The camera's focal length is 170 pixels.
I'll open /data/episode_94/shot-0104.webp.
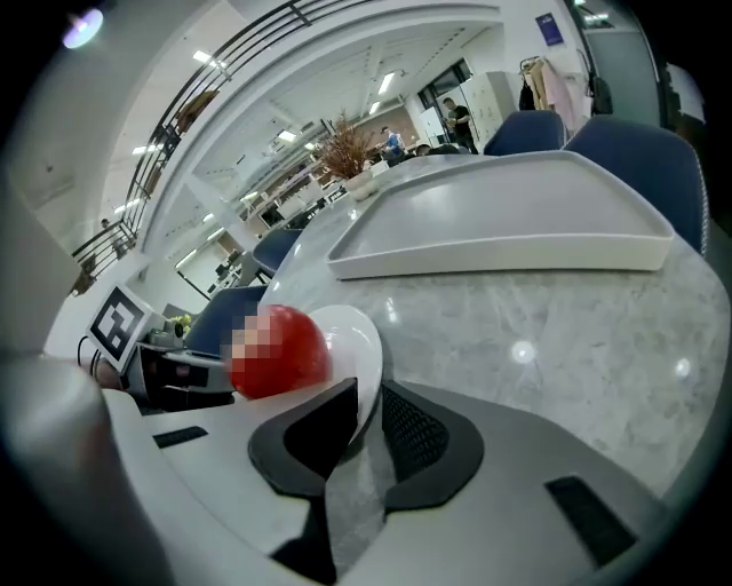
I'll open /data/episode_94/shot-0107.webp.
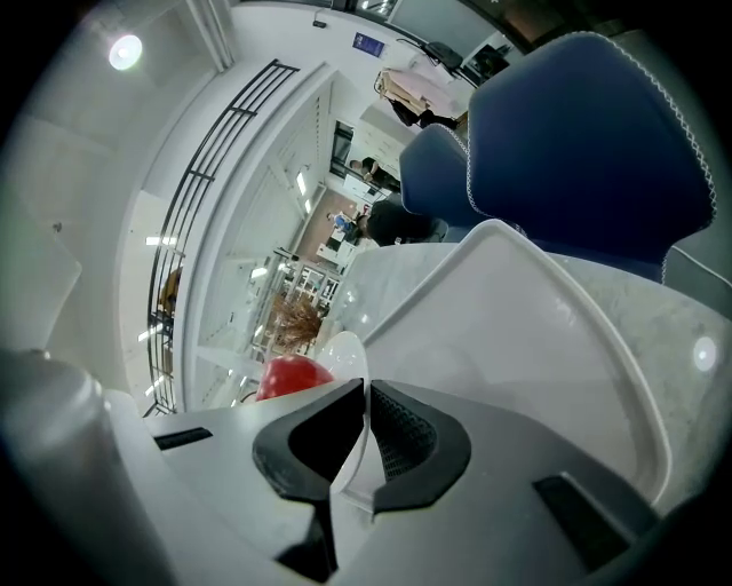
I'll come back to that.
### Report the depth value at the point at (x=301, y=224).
roughly 469 cm

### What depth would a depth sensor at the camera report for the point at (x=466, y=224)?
roughly 56 cm

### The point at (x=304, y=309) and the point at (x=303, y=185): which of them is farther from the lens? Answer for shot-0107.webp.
the point at (x=303, y=185)

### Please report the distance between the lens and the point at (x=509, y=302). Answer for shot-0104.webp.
roughly 11 cm

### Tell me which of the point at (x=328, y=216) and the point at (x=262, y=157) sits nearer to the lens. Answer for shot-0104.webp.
the point at (x=328, y=216)

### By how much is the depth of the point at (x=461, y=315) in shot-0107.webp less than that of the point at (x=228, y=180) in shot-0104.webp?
277 cm

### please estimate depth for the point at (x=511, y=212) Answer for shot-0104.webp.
roughly 14 cm

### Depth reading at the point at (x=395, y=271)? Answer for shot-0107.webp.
roughly 40 cm

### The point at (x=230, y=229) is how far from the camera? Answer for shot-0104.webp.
roughly 220 cm

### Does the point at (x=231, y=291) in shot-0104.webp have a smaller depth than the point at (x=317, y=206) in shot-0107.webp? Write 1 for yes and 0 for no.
1

